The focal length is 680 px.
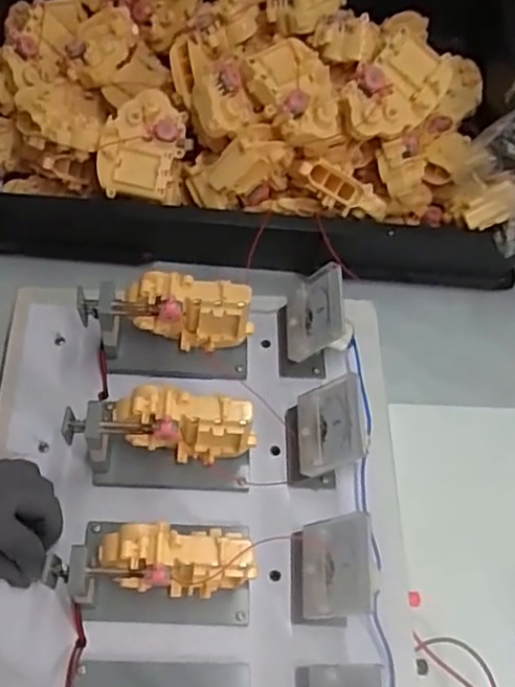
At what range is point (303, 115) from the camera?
0.612 metres

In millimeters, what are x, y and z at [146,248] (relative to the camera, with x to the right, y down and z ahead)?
(-114, -96, 686)

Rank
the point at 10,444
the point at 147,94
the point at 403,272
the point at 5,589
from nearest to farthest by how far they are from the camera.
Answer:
the point at 5,589 < the point at 10,444 < the point at 147,94 < the point at 403,272

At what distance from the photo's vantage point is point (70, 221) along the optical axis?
0.620m

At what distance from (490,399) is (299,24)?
0.395m

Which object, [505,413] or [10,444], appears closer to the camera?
[10,444]

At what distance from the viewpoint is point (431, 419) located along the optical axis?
2.145ft

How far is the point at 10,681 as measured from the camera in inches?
17.10

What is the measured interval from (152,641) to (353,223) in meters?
0.406

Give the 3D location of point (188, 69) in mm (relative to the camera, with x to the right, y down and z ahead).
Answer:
(-65, -254, 644)

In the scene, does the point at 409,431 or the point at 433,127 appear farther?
the point at 433,127

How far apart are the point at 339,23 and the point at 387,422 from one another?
1.197 feet

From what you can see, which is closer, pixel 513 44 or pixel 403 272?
pixel 403 272

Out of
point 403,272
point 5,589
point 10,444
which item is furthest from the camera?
point 403,272

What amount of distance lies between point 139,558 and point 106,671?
9.7 cm

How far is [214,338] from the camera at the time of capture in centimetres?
55.4

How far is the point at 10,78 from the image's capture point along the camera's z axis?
0.715 metres

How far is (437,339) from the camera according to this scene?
694mm

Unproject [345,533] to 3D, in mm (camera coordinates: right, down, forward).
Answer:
(58, 128, 454)

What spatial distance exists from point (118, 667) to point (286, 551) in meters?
0.143

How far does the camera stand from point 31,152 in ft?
2.148

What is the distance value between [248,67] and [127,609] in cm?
46.4

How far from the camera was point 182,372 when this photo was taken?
560mm
